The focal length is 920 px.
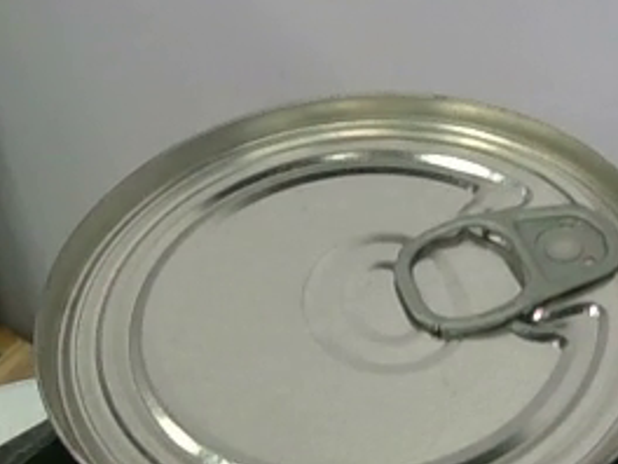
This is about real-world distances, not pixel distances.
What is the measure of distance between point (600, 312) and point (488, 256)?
0.68 inches

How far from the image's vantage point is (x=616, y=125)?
0.29 metres

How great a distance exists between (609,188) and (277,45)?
0.25 meters

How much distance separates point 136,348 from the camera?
0.390 feet

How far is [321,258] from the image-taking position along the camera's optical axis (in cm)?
12.7

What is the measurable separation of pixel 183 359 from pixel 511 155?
0.06 m

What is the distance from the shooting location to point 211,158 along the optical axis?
0.14 m

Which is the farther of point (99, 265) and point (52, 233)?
point (52, 233)

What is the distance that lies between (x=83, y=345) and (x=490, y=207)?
0.06 m

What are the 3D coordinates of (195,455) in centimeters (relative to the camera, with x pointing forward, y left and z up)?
(10.6, 1.3, -2.6)

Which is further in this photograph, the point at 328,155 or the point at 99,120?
the point at 99,120

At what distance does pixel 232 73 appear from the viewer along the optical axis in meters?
0.39

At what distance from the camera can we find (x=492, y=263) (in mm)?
122

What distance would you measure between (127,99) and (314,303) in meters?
0.34

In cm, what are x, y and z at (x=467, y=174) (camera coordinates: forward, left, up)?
(13.6, -2.4, 0.8)

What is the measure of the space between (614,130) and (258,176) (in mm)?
189

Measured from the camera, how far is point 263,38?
0.36 m

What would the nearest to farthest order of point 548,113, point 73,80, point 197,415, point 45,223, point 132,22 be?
point 197,415 → point 548,113 → point 132,22 → point 73,80 → point 45,223

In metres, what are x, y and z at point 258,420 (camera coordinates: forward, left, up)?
(0.108, 0.006, -0.023)

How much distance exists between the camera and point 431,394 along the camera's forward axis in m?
0.11

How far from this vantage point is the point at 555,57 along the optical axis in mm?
294

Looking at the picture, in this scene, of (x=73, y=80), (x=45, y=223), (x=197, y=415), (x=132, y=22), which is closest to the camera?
(x=197, y=415)

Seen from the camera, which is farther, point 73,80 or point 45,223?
point 45,223
